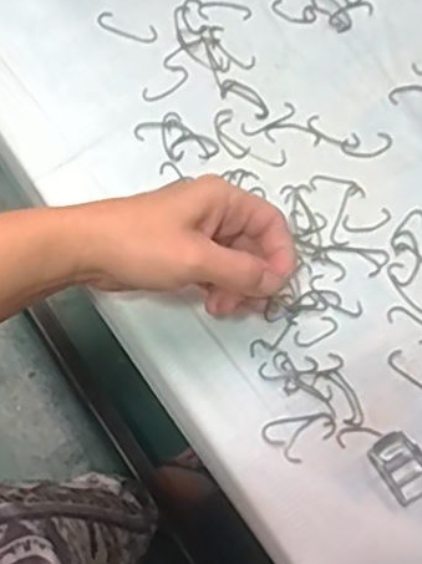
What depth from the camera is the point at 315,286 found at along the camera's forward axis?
1.568ft

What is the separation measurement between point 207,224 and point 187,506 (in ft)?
2.53

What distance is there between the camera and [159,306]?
461mm

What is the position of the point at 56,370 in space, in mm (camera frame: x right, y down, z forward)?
(-261, 150, 1242)

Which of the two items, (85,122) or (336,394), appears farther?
(85,122)

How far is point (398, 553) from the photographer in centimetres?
42.6

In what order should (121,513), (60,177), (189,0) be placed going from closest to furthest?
(60,177) < (189,0) < (121,513)

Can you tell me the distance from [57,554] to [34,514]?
0.04m

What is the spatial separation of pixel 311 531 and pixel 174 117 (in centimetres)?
27.6

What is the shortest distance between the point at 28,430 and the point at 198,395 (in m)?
0.82

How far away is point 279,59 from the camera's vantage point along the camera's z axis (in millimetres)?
538

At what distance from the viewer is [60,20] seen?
1.730 feet

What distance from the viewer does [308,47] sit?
0.54m

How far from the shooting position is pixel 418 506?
439 mm

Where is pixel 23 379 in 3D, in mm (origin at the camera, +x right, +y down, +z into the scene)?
(-315, 163, 1224)

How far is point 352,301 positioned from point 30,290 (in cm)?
20.6

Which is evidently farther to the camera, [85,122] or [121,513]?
[121,513]

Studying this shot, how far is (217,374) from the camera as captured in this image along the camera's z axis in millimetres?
453

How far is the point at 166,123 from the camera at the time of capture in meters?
0.51

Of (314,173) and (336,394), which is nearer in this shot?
(336,394)

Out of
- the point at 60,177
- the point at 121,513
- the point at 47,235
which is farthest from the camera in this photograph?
the point at 121,513

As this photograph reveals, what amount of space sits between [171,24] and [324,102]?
121 millimetres

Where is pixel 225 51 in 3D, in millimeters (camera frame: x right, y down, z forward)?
(9, -160, 533)
